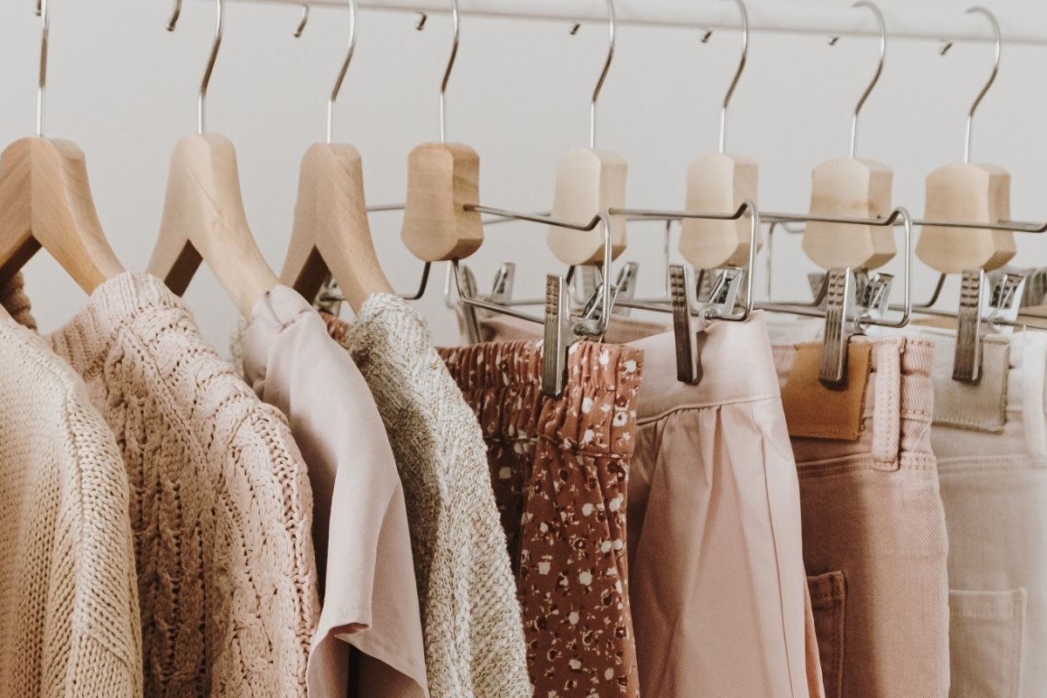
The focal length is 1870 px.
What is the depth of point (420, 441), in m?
0.77
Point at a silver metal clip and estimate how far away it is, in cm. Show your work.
Pixel: (556, 337)
Opposite edges: (554, 397), (558, 277)
Size in pixels = √((558 - 554)² + (397 - 277)²) = 120 px
Physical size ≈ 5.3 cm
Depth = focal length · physical size / size in pixels = 1870 · 5.3 / 120 = 82.6 cm
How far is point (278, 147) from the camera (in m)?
1.25
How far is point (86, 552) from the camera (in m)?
0.69
